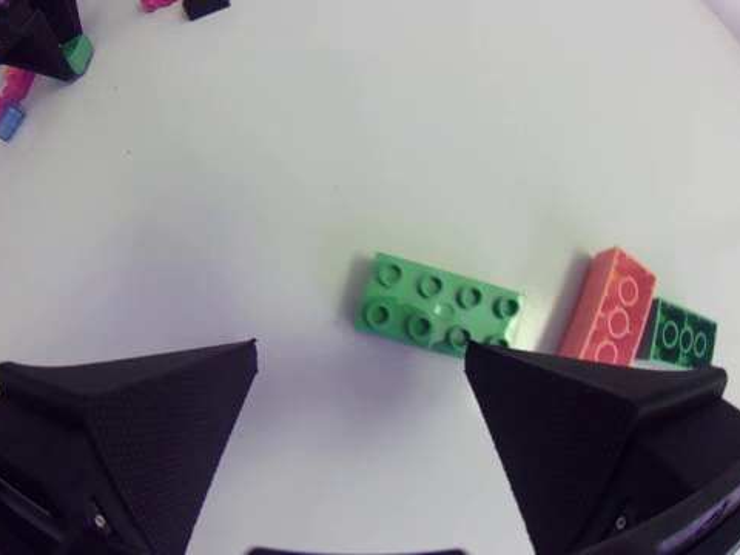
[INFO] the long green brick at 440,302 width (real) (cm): 3
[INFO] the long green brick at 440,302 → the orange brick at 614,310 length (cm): 8
